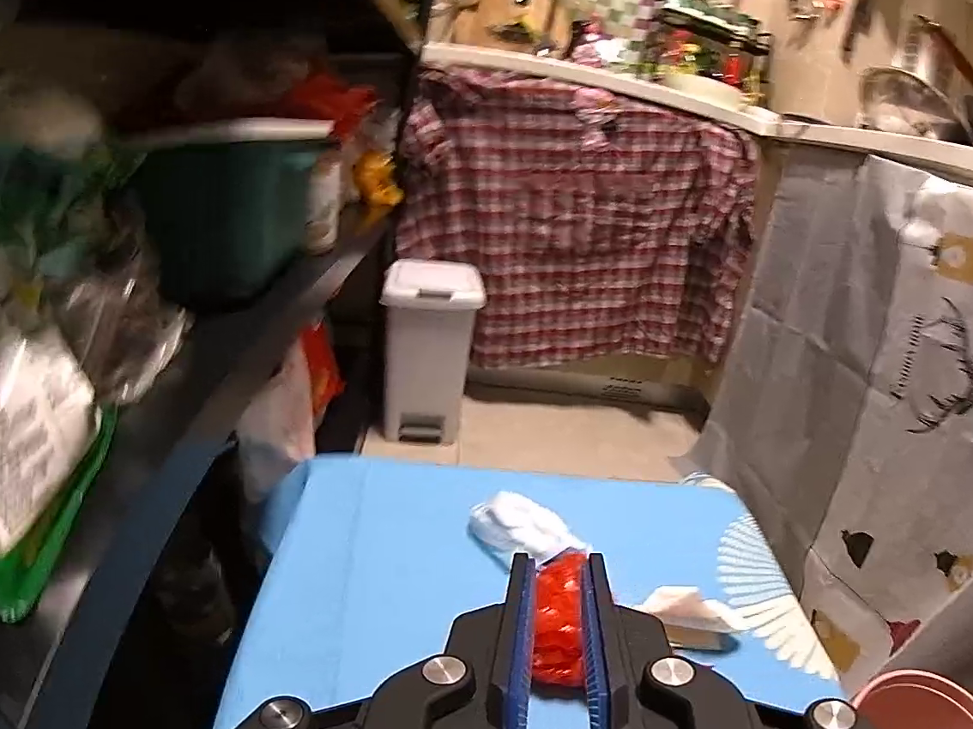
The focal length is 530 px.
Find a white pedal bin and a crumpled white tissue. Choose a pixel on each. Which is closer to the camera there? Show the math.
White pedal bin: pixel (429, 346), depth ≈ 98.2 cm
Crumpled white tissue: pixel (522, 522), depth ≈ 44.0 cm
Compare the depths: 44.0 < 98.2
Closer to the camera: crumpled white tissue
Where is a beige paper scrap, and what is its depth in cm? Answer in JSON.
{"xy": [685, 608], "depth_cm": 37.2}
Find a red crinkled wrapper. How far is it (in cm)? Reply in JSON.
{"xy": [558, 625], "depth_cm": 32.2}
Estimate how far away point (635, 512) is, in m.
0.53
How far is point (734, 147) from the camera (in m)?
1.03
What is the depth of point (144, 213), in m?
0.31
